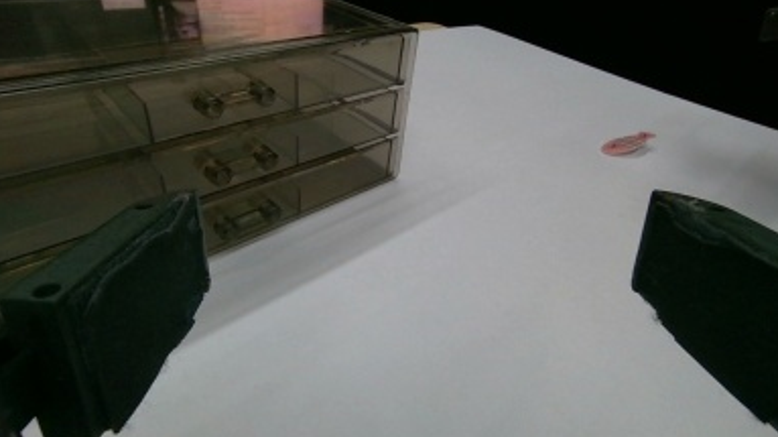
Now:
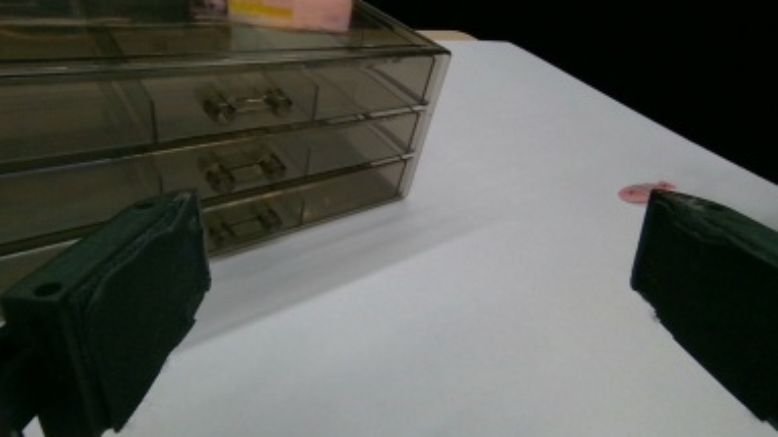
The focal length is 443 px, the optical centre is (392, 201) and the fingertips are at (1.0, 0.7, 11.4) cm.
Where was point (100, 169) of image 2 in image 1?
[100, 175]
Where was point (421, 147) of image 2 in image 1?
[404, 126]
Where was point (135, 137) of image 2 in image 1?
[131, 139]
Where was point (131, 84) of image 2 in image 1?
[120, 90]
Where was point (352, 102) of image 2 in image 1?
[331, 88]
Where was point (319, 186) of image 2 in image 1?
[311, 173]
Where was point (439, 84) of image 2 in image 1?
[412, 61]
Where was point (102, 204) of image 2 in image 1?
[104, 209]
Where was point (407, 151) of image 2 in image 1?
[391, 131]
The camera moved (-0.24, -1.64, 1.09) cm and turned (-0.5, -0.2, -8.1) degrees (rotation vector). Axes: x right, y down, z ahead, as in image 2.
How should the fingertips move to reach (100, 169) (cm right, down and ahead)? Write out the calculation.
Match in image 1: (100, 175)
Lens distortion: small
Without the rotation = (100, 175) rotated by (0.5, 0.2, 8.1) degrees = (109, 130)
Shift in y = 130 - 169 = -39 px
Pixels from centre = 130 - 201 = -71 px
Depth = (focal length · move down - pixels from centre · move ahead) / shift = (443 · (-1.64) - (-71) · 1.09) / (-39) = (-726.52 - (-77.39)) / (-39) = -649.13 / (-39) = 16.6 cm
Right of the camera = (x - centre x) · depth / focal length = (100 - 392) · 16.6 / 443 = -10.9 cm
Down from the camera = (y - centre y) · depth / focal length = (169 - 201) · 16.6 / 443 = -1.2 cm
Offset = (right, down, depth) - fingertips = (-10.9, -1.2, 16.6) - (1.0, 0.7, 11.4) = (-11.9, -1.9, 5.2) cm
Between the fingers? no
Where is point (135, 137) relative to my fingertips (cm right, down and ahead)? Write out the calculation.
Match in image 1: (131, 139)
Lens distortion: small
Without the rotation = (131, 139) rotated by (0.5, 0.2, 8.1) degrees = (144, 99)
Shift in y = 99 - 137 = -38 px
Pixels from centre = 99 - 201 = -102 px
Depth = (focal length · move down - pixels from centre · move ahead) / shift = (443 · (-1.64) - (-102) · 1.09) / (-38) = (-726.52 - (-111.18)) / (-38) = -615.34 / (-38) = 16.2 cm
Right of the camera = (x - centre x) · depth / focal length = (135 - 392) · 16.2 / 443 = -9.4 cm
Down from the camera = (y - centre y) · depth / focal length = (137 - 201) · 16.2 / 443 = -2.3 cm
Offset = (right, down, depth) - fingertips = (-9.4, -2.3, 16.2) - (1.0, 0.7, 11.4) = (-10.4, -3.0, 4.8) cm
Between the fingers? no
